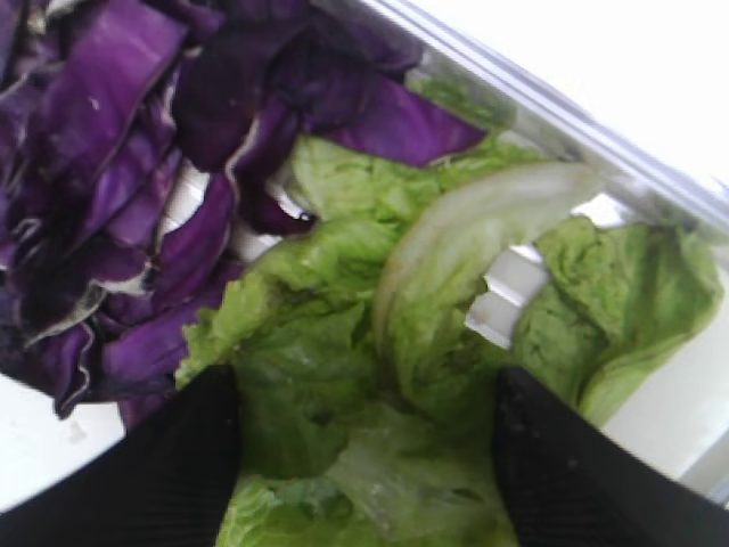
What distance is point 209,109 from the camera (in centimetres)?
11.7

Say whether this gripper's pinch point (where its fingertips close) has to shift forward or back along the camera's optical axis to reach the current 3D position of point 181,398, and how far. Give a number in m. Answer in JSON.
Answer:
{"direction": "back", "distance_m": 0.019}

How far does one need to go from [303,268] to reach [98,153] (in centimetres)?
5.6

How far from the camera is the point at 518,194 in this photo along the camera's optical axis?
109 millimetres

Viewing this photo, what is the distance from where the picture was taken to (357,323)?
12.1 centimetres

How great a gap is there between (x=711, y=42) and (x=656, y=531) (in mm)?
105

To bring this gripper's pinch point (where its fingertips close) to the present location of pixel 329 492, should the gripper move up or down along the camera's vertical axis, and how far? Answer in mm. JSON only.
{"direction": "down", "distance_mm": 23}

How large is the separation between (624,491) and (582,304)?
5.9 cm

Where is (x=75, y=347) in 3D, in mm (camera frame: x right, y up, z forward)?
(-76, -24, 146)

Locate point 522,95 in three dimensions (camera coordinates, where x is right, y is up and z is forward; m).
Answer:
(0.025, 0.026, 0.092)

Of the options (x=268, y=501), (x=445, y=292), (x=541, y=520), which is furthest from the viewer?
(x=268, y=501)

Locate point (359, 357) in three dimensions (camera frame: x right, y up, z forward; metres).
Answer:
(-0.002, -0.022, 0.121)

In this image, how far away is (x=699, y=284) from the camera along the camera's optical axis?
4.24 inches

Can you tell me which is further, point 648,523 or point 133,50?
point 133,50

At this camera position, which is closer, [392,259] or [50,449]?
[392,259]

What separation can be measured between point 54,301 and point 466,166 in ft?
0.35

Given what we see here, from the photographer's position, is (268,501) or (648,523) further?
(268,501)

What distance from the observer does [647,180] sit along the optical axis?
9.4cm

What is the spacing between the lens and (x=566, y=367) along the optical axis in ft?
0.43

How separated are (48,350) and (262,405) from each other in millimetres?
63

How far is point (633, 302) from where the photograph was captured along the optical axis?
0.401 ft

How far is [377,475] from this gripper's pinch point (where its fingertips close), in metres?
0.02

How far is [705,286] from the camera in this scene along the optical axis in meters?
0.10

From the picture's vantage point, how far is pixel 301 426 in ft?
0.40

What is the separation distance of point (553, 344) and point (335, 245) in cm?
5.8

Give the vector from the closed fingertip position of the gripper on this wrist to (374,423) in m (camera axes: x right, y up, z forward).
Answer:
(0.002, -0.003, 0.002)

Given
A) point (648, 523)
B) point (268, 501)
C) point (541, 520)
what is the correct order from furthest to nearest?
point (268, 501) > point (541, 520) > point (648, 523)
